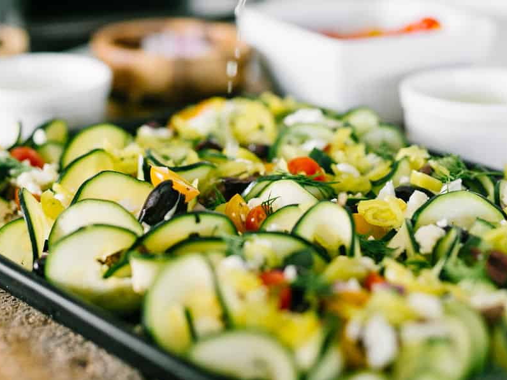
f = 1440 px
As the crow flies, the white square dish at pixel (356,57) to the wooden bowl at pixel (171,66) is 13.9 cm.
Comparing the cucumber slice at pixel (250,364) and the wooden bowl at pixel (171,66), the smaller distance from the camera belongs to the cucumber slice.
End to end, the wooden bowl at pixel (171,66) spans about 10.8 cm.
